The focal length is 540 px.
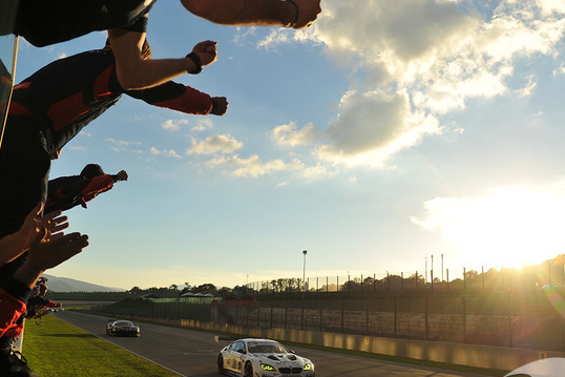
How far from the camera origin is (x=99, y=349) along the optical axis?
94.9ft

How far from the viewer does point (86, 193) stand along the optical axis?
3.23 meters

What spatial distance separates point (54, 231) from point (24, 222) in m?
0.18

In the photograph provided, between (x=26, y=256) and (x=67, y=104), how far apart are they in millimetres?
647

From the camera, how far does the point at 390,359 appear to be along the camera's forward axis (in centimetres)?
2790

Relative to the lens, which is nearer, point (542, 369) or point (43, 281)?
point (43, 281)

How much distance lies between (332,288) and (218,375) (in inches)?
1256

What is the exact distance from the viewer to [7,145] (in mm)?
2083

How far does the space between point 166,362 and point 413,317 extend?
19.9 metres

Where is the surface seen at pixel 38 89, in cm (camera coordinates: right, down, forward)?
(-103, -42, 221)

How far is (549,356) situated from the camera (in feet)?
74.5

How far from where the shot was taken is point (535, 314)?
107 ft

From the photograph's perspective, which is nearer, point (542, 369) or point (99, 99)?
point (99, 99)

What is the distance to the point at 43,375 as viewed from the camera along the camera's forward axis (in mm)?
17868

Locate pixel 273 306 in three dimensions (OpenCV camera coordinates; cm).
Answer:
(-95, 1135, 5352)

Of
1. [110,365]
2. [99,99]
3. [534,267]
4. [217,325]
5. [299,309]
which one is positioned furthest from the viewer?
[217,325]

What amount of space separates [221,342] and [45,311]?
27462 mm

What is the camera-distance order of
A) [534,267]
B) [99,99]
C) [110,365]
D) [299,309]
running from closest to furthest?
[99,99], [110,365], [534,267], [299,309]

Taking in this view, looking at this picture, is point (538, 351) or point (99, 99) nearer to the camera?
point (99, 99)

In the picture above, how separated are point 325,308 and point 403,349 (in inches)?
617

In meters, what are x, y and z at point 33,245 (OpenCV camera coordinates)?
(-0.88, 0.20, 1.88)

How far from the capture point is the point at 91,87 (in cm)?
222

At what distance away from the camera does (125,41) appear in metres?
1.80
